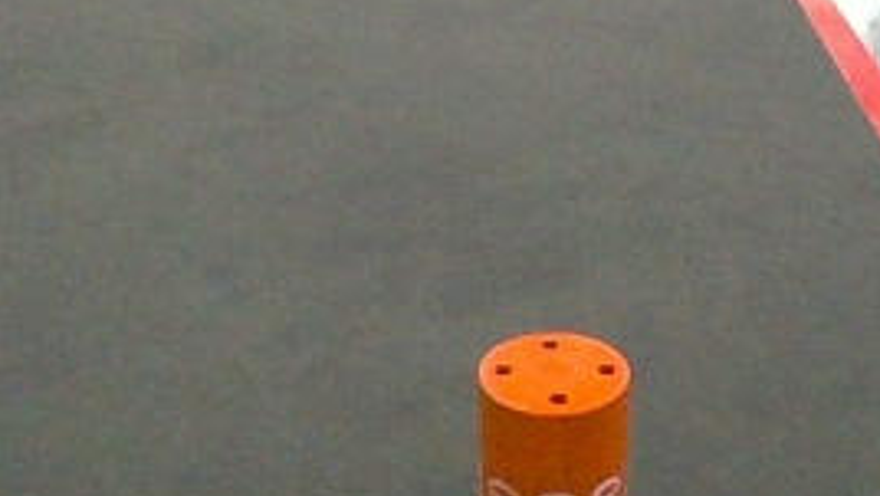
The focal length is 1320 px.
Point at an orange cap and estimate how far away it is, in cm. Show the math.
Position in the image: (559, 474)
Endpoints: (481, 477), (628, 477)
Apparent size = 628 − 481 = 147 px
True size ≈ 4.4 cm
Depth = focal length × true size ÷ apparent size = 1320 × 4.4 ÷ 147 = 39.5 cm
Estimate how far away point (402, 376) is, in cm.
53.5
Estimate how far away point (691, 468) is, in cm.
47.8
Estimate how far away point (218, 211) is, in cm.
68.7
